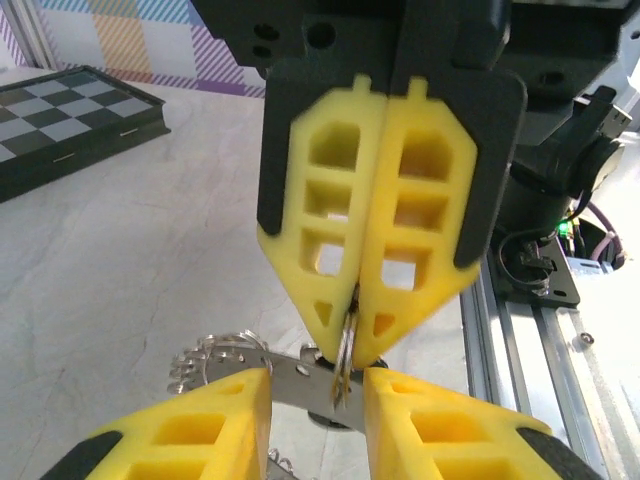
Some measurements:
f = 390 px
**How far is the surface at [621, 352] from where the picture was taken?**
About 30.4 centimetres

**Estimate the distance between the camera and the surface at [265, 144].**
About 8.6 centimetres

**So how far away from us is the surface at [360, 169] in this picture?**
About 8.2 centimetres

